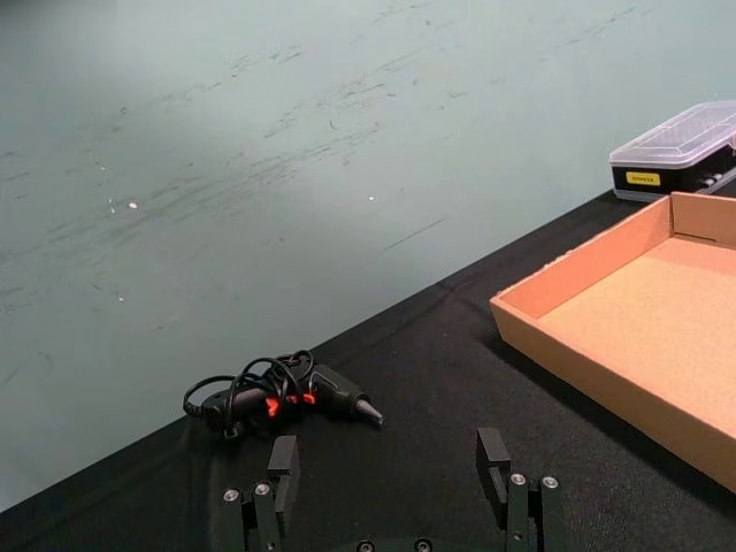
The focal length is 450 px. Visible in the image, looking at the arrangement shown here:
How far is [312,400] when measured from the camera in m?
0.361

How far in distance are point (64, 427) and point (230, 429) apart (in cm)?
51.0

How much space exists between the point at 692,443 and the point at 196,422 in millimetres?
381

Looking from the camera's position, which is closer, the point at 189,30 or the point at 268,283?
the point at 189,30

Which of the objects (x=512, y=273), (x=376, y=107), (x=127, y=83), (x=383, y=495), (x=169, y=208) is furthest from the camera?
(x=376, y=107)

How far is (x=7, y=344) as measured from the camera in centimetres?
63.3

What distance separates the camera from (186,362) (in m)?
0.717

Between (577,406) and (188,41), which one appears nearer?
(577,406)

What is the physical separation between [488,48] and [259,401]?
2.085ft

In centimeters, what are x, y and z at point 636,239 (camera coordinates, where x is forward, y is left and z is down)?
(38.8, -23.0, -2.5)

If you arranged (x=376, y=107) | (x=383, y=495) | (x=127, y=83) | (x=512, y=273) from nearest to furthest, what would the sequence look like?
(x=383, y=495) → (x=512, y=273) → (x=127, y=83) → (x=376, y=107)

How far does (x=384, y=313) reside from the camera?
469mm

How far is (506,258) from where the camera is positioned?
0.478 metres

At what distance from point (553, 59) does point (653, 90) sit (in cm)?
23.0

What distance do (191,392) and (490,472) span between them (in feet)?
1.026

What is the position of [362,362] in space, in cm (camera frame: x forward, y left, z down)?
(40.8, 0.6, 8.4)

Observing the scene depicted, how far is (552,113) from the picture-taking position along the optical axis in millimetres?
777

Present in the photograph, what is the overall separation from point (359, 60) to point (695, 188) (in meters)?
0.460

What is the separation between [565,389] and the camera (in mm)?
301

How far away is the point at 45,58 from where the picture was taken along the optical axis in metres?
0.551

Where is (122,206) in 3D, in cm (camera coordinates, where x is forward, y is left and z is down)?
(62.4, 34.3, -8.7)

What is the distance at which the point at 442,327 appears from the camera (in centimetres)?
41.2
